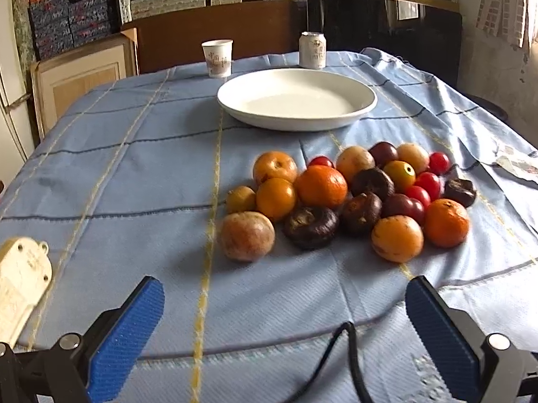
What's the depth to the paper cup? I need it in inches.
23.8in
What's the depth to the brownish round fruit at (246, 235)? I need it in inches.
8.5in
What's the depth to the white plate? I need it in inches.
19.8in
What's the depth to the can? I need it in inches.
25.0in
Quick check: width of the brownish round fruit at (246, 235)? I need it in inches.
1.7in
